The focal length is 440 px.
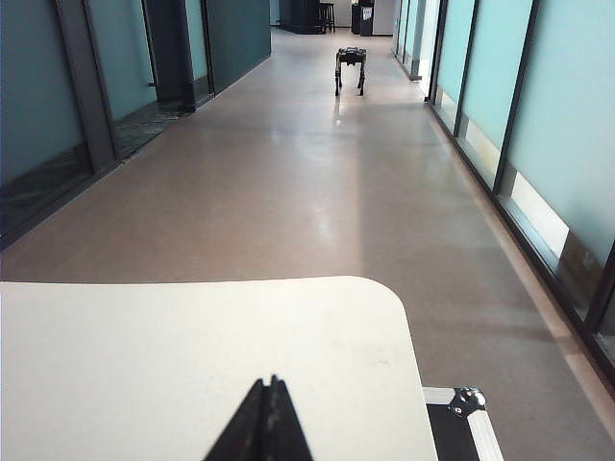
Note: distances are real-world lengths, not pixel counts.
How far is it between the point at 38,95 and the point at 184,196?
0.917 metres

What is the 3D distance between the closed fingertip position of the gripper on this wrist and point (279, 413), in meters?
0.010

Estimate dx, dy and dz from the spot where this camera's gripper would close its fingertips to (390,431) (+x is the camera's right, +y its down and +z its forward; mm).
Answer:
(56, 86, 171)

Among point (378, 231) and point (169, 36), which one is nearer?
point (378, 231)

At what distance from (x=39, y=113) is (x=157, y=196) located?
731 mm

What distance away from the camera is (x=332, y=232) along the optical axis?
2.061 metres

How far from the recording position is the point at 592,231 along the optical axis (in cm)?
148.0

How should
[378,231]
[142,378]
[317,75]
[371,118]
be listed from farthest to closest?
[317,75], [371,118], [378,231], [142,378]

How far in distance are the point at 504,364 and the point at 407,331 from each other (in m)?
1.153

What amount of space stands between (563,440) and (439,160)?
2.075 meters

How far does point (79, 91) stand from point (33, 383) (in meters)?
2.863

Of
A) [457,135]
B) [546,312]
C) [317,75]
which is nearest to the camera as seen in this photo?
[546,312]

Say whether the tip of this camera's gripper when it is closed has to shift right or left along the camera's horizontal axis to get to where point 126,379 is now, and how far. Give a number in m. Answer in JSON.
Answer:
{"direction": "left", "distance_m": 0.121}

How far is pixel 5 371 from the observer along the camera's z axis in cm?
31.3

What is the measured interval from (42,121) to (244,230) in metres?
1.293

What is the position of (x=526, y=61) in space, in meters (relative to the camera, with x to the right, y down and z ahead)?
(1.017, -0.799, 2.097)

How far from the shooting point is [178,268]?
1811mm

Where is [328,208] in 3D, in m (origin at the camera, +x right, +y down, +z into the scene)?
(0.080, -0.106, 2.294)

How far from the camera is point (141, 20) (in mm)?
3675

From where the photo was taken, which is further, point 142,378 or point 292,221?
point 292,221

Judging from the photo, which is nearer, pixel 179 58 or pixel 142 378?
pixel 142 378

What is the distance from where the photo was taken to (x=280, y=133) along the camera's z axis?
349.2cm

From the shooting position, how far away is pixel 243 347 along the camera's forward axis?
13.08 inches

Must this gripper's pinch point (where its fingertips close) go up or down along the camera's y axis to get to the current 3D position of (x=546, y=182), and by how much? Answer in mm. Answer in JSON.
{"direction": "up", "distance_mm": 228}

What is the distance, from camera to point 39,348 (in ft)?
1.095

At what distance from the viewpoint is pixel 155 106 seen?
12.748 ft

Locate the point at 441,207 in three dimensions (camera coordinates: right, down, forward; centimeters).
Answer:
(67.4, -11.1, 229.3)
